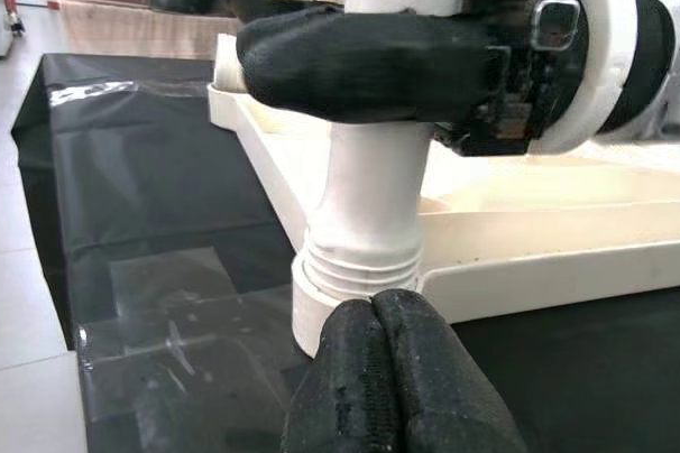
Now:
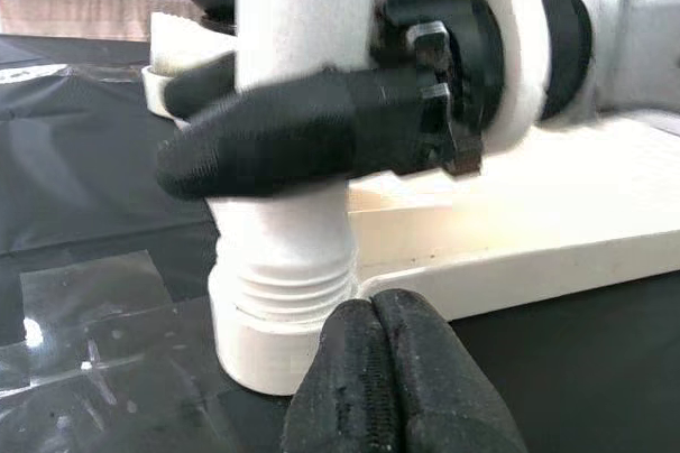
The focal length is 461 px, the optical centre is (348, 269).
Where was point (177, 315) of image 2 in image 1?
[242, 304]
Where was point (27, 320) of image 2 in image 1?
[117, 301]
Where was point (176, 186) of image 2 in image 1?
moved
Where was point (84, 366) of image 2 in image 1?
[167, 341]
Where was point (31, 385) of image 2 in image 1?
[125, 354]
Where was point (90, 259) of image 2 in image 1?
[164, 253]
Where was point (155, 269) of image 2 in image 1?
[221, 264]
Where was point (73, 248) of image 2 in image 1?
[150, 243]
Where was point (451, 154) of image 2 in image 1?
moved
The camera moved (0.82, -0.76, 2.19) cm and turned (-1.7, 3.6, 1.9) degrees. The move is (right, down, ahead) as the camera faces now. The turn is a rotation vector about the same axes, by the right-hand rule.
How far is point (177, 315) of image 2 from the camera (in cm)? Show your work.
Same point in image 1: (242, 304)
Lens distortion: small
Corrected for the turn = (242, 304) rotated by (1.7, -3.6, -1.9) degrees = (212, 295)
Disparity in x = 212 − 177 = 35 px
Pixels from centre = 212 − 348 = -136 px
Depth = (focal length × move right − pixels from centre × move ahead) / disparity = (461 × 0.82 − (-136) × 2.19) / 35 = (378.02 − (-297.84)) / 35 = 675.86 / 35 = 19.3 cm
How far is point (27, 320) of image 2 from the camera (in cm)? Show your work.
Same point in image 1: (117, 301)
Lens distortion: small
Corrected for the turn = (117, 301) rotated by (1.7, -3.6, -1.9) degrees = (81, 297)
Disparity in x = 81 − 27 = 54 px
Pixels from centre = 81 − 348 = -267 px
Depth = (focal length × move right − pixels from centre × move ahead) / disparity = (461 × 0.82 − (-267) × 2.19) / 54 = (378.02 − (-584.73)) / 54 = 962.75 / 54 = 17.8 cm
